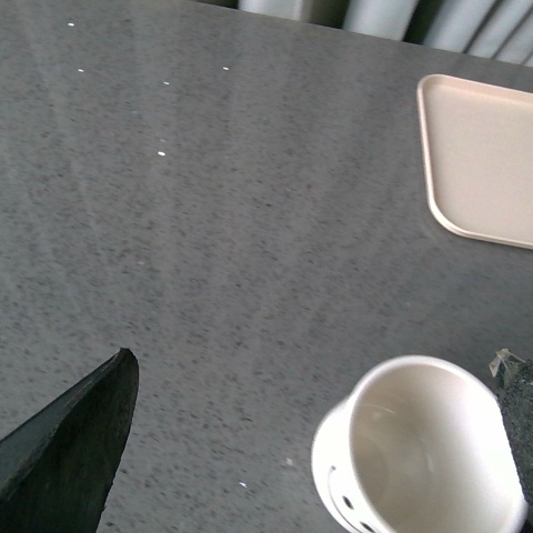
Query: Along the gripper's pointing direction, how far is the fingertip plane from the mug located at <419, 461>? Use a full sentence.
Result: In the gripper's forward direction, the gap from the tips to the mug located at <419, 461> measures 10.8 cm.
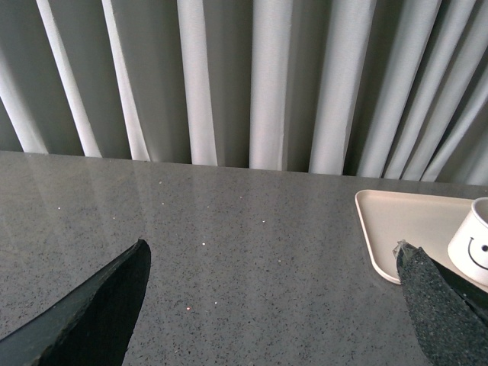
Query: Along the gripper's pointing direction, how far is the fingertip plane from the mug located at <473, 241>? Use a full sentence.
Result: In the gripper's forward direction, the gap from the tips to the mug located at <473, 241> measures 22.6 cm.
